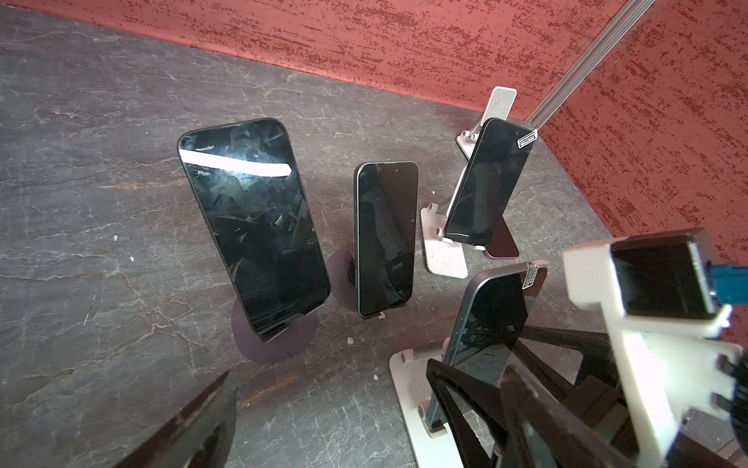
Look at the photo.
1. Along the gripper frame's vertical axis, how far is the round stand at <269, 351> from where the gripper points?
Down 12.7 cm
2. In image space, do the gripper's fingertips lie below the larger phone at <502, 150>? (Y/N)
Y
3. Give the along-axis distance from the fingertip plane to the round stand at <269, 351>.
Roughly 11.8 cm
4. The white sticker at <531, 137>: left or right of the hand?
Right
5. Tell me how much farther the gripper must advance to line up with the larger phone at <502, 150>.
Roughly 26.1 cm
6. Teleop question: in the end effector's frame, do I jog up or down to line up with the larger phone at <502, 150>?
Up
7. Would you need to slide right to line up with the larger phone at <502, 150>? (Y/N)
Y
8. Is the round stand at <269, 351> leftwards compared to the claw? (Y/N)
Y
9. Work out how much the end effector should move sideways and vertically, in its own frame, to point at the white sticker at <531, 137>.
Right 19.3 cm, up 4.0 cm
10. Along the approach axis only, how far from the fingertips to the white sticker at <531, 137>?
Roughly 26.7 cm
